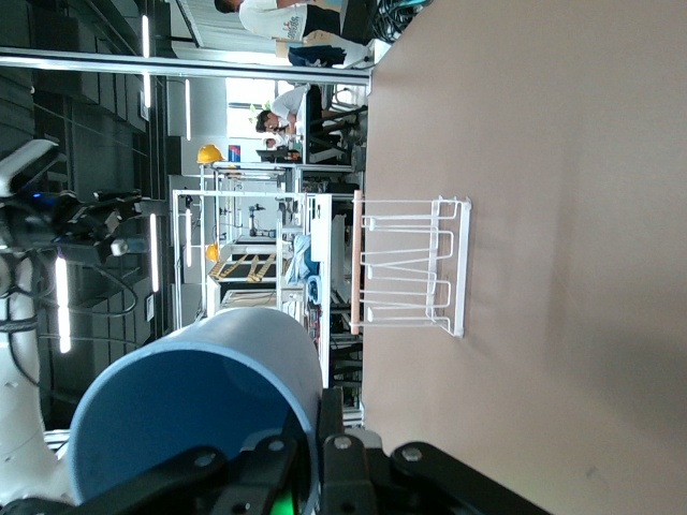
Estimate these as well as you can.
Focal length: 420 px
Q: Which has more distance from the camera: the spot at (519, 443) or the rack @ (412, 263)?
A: rack @ (412, 263)
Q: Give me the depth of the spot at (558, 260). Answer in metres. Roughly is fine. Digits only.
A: 0.47
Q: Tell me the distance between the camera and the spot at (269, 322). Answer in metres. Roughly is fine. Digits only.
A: 0.17
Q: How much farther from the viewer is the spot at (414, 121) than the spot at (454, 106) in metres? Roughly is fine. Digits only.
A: 0.21
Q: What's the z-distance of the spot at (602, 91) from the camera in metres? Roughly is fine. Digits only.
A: 0.41
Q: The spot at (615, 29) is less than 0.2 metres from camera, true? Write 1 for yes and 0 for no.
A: 0
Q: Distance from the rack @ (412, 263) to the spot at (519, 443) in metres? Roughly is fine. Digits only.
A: 0.48
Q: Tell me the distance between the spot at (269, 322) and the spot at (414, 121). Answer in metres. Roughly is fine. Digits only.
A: 0.87
